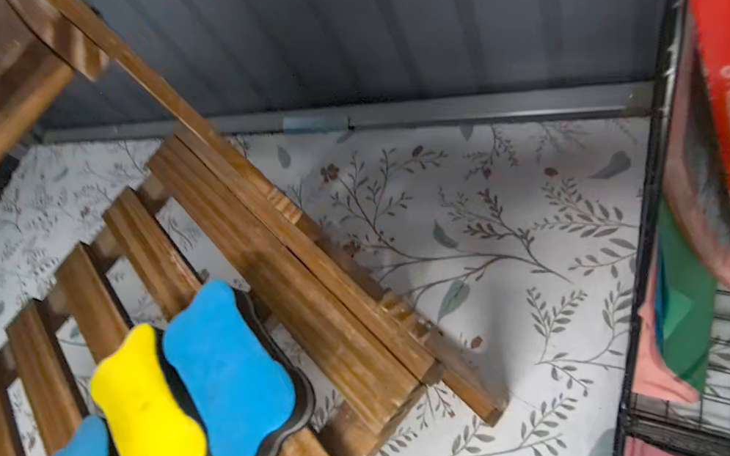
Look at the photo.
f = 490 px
Do you think the blue eraser at (227, 374) or the spot at pixel (47, 306) is closer to the camera?
A) the blue eraser at (227, 374)
B) the spot at pixel (47, 306)
A
Do you think the spot at pixel (624, 352) or the spot at pixel (661, 268) is closer to the camera?
A) the spot at pixel (624, 352)
B) the spot at pixel (661, 268)
B
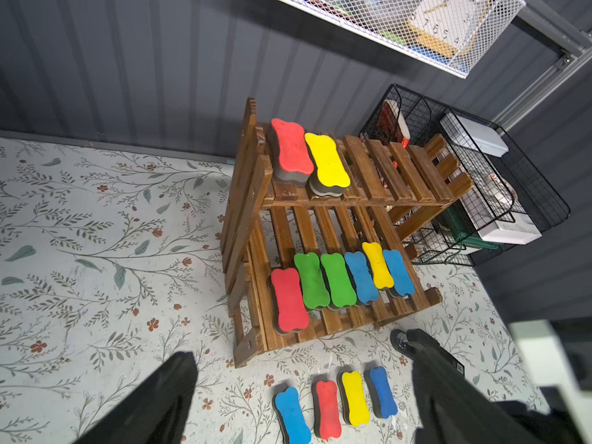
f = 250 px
Do you think the shelf at (380, 169) or the spot at pixel (377, 430) is closer to the camera?
A) the spot at pixel (377, 430)
B) the shelf at (380, 169)
B
Do you think the spot at pixel (545, 24) or the spot at pixel (132, 373) is closer to the camera?
A) the spot at pixel (132, 373)
B) the spot at pixel (545, 24)
A
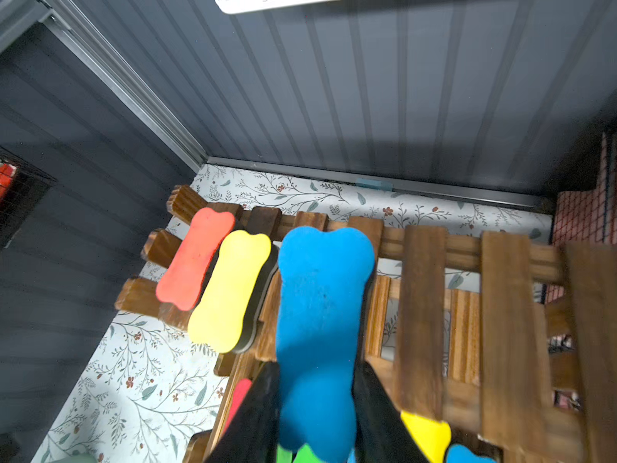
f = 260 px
Do you think the blue eraser at (322, 305) or the spot at pixel (424, 181) is closer to the camera?
A) the blue eraser at (322, 305)
B) the spot at pixel (424, 181)
A
Do you think the spot at pixel (321, 235) or the spot at pixel (169, 254) is closer to the camera?
A) the spot at pixel (169, 254)
B) the spot at pixel (321, 235)
B
